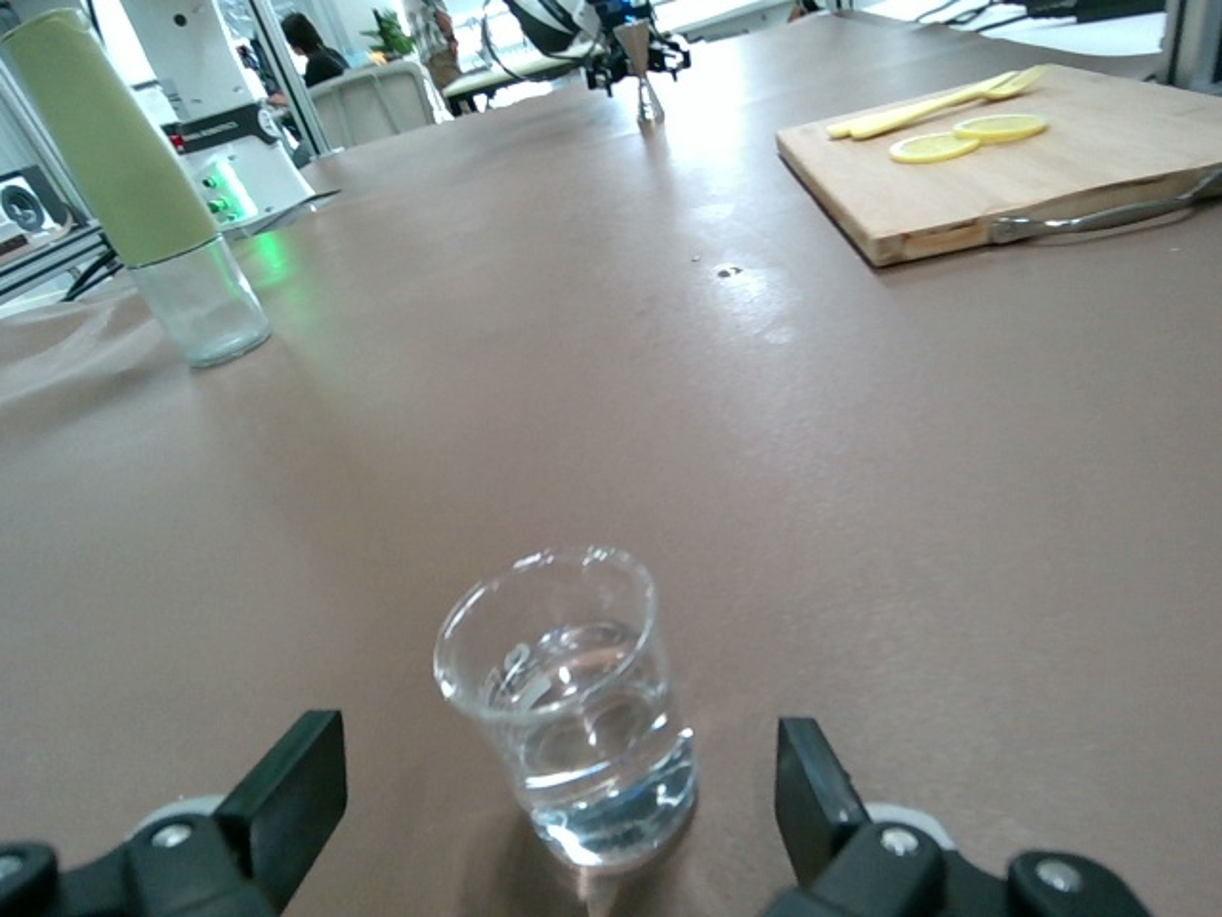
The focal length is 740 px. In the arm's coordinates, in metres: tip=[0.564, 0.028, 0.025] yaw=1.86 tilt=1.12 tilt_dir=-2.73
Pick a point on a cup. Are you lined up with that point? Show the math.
Cup: pixel (548, 654)
Where the gripper would land if lowered straight down: (605, 810)
Offset right in the picture ≈ -0.004 m
Offset up in the picture ≈ 0.021 m
Picture right, in the arm's axes = (cos(yaw), sin(yaw)) = (cos(1.86), sin(1.86)) = (-0.285, 0.958)
Picture up, in the arm's axes = (-sin(yaw), cos(yaw)) = (-0.958, -0.285)
Move = offset right * picture right + offset up * picture up = -0.004 * (-0.285, 0.958) + 0.021 * (-0.958, -0.285) = (-0.019, -0.010) m
New position = tip + move = (0.564, 0.028) + (-0.019, -0.010) = (0.545, 0.018) m
Length of the move = sqrt((-0.019)^2 + (-0.010)^2) = 0.021 m
Lined up (within 0.02 m)? 0.021 >= 0.02, so no
